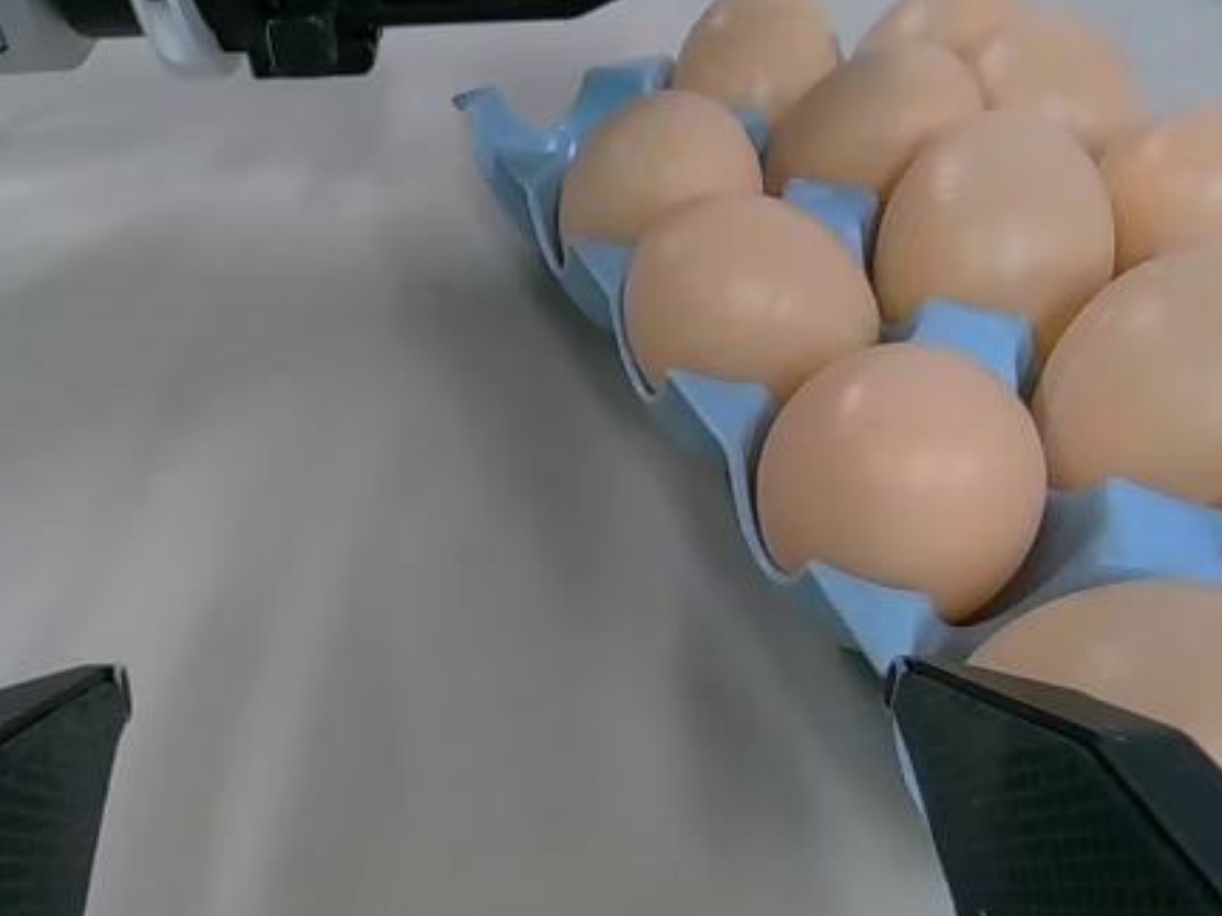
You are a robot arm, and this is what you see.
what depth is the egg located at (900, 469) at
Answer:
15.4 centimetres
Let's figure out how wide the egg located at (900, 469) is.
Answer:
4.0 centimetres
